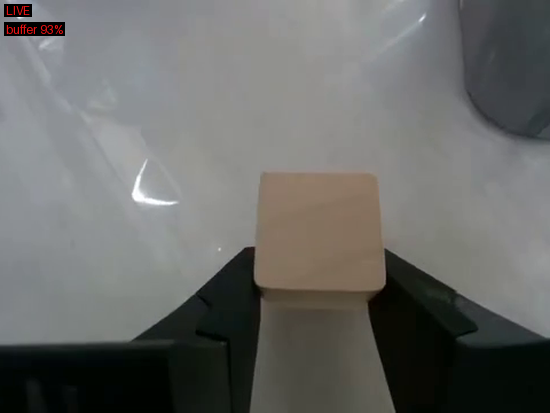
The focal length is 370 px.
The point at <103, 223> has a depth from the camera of 14 centimeters.
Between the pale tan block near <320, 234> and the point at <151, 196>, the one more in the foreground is the pale tan block near <320, 234>.
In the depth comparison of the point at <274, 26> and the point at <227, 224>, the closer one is the point at <227, 224>.
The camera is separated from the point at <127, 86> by 17 centimeters.
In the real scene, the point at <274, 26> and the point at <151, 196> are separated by 10 centimeters, point to point.
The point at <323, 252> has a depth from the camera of 8 centimeters.
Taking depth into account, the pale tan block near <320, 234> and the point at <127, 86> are 13 centimeters apart.
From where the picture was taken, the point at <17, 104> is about 18 centimeters away.
